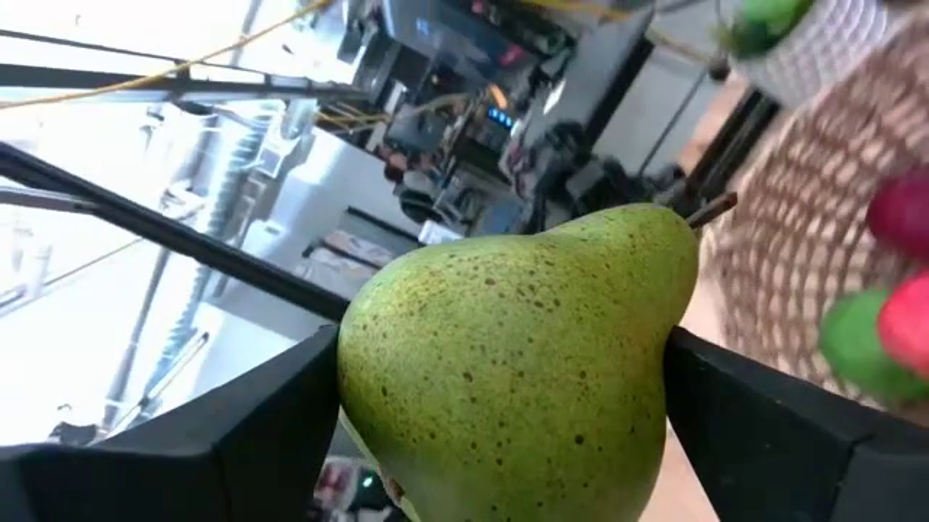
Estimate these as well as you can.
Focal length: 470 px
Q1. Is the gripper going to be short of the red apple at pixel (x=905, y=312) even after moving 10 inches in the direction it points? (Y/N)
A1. N

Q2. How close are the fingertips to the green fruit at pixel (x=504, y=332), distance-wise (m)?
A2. The fingertips are 0.027 meters from the green fruit at pixel (x=504, y=332).

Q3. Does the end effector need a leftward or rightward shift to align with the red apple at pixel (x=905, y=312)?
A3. Pretty sure it's right.

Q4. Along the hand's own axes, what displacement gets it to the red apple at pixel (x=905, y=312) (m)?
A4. The fingertips will meet the red apple at pixel (x=905, y=312) after a gripper-frame move of 0.269 meters to the right, 0.077 meters down and 0.170 meters forward.

